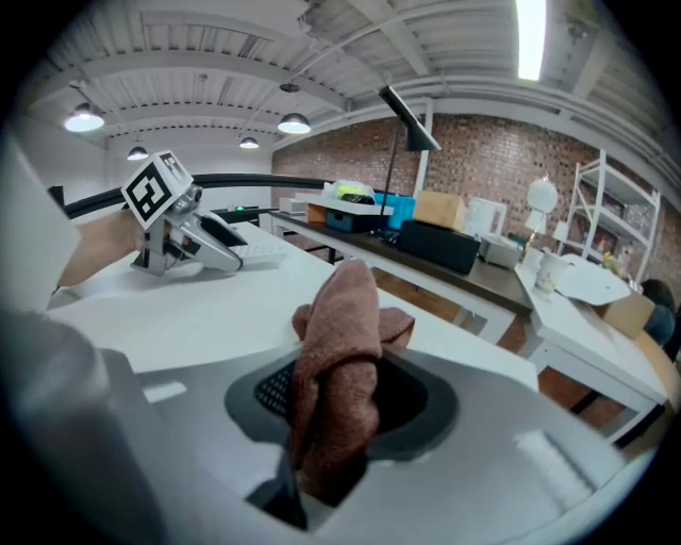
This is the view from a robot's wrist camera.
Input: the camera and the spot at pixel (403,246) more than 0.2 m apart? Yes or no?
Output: Yes.
